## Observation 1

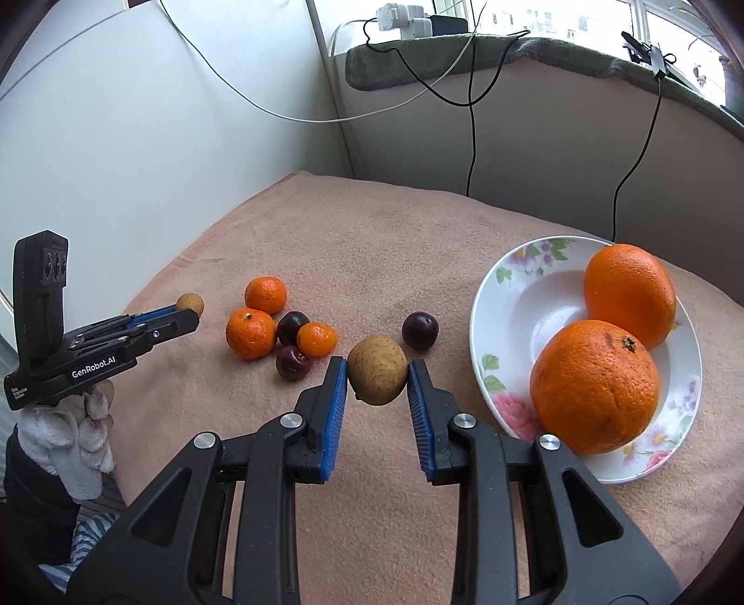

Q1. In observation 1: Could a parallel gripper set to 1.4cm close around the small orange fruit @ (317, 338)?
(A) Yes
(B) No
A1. (B) No

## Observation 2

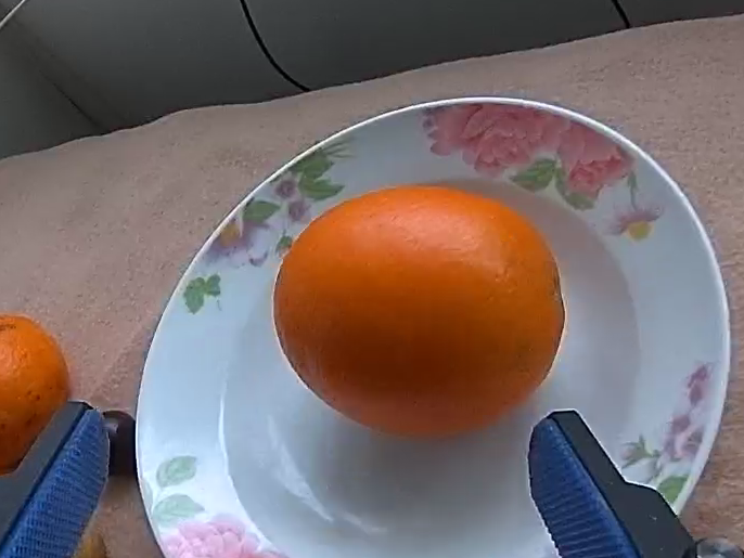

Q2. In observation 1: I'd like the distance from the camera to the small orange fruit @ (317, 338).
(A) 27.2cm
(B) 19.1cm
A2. (B) 19.1cm

